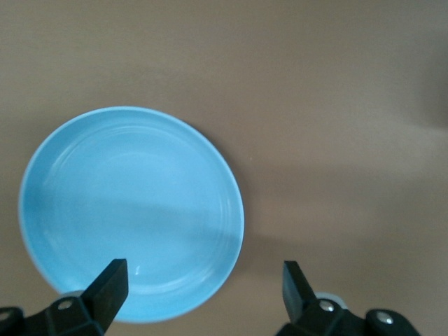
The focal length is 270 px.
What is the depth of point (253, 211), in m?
0.257
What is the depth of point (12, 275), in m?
0.277
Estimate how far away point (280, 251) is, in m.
0.263
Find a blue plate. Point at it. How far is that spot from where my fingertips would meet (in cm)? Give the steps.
Where the fingertips would meet: pixel (207, 267), depth: about 16.4 cm
Blue plate: pixel (124, 182), depth: about 25.1 cm
Ahead = object depth - fingertip depth = 25.1 - 16.4 = 8.7 cm
Right of the fingertips: about -8.3 cm
Down from the fingertips: about -4.7 cm
Distance = sqrt(ahead^2 + right^2 + down^2) = sqrt(8.7^2 + (-8.3)^2 + (-4.7)^2) = 12.9 cm
